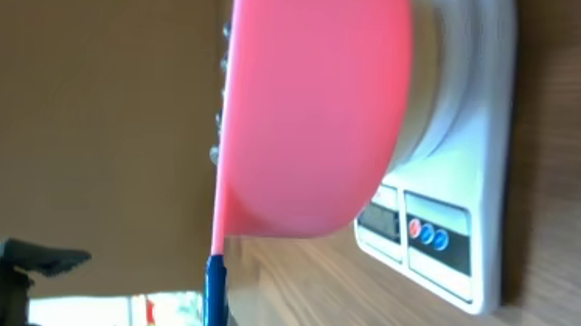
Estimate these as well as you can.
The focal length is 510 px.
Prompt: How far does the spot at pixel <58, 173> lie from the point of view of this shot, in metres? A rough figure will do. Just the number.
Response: 0.98

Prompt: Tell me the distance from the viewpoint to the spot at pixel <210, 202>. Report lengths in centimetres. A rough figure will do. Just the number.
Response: 109

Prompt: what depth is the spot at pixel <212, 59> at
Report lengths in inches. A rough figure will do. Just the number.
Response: 41

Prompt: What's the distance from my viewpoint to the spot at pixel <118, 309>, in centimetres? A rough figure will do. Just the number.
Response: 243

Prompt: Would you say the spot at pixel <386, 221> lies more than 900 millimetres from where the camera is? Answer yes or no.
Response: No.

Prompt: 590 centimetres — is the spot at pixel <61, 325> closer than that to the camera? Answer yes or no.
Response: Yes.

